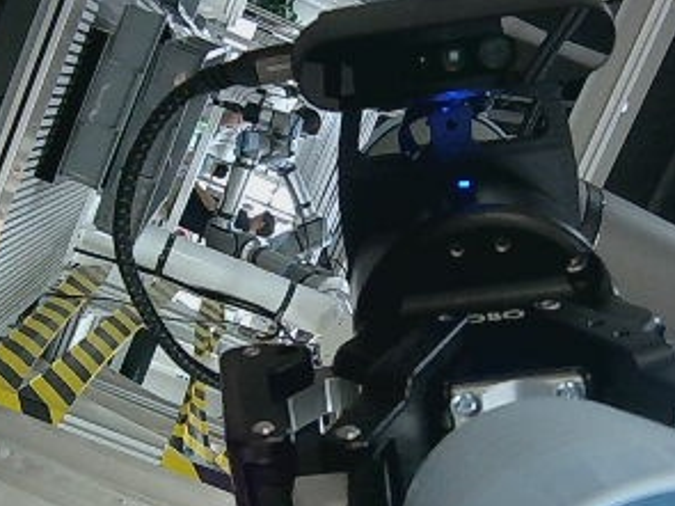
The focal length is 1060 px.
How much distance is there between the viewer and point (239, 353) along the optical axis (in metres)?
0.271

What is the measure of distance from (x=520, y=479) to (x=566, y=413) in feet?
0.088

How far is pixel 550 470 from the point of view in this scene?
0.467 feet

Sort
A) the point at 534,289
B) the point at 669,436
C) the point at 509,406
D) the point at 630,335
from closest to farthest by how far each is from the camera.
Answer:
the point at 669,436, the point at 509,406, the point at 630,335, the point at 534,289

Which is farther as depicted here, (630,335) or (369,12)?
(369,12)

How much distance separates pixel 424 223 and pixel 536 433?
0.127 m

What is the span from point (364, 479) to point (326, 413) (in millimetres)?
41

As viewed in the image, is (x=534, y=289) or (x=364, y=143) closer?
(x=534, y=289)

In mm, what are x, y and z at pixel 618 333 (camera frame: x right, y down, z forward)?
(64, 18, 242)

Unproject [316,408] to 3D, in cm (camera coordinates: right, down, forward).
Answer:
(-0.5, 3.7, 24.9)

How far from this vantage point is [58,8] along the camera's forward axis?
5.689 ft

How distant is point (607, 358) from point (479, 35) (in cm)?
9.6

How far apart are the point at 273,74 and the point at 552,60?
79 mm

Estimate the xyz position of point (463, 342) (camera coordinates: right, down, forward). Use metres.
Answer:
(0.030, 0.021, 0.253)

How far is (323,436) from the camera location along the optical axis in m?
0.217

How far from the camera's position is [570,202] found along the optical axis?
310mm

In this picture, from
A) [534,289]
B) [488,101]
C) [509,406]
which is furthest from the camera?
[488,101]

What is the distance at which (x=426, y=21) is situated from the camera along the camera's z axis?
0.282 metres

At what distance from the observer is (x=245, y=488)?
8.97 inches

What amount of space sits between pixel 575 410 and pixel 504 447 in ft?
0.053

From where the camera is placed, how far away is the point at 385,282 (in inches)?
10.77

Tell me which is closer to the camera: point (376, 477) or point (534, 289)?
point (376, 477)

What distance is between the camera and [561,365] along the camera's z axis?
0.242m
